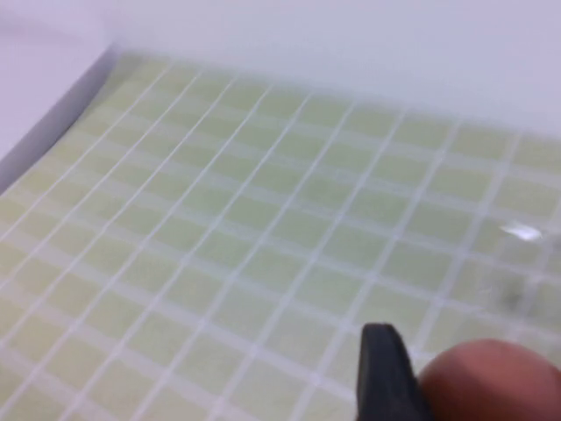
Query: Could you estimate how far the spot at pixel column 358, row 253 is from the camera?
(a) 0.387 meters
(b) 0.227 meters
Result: a
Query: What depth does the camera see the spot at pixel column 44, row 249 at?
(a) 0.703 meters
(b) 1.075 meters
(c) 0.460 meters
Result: c
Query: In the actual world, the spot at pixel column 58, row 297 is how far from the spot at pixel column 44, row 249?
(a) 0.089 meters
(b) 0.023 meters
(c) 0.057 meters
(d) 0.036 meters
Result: c
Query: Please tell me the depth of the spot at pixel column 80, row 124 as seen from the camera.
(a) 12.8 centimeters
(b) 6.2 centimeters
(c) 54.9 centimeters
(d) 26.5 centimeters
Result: c
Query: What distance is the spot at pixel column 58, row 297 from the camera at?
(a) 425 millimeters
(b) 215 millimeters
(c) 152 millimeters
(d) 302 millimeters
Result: a
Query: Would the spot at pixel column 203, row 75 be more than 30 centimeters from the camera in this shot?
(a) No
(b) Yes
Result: b
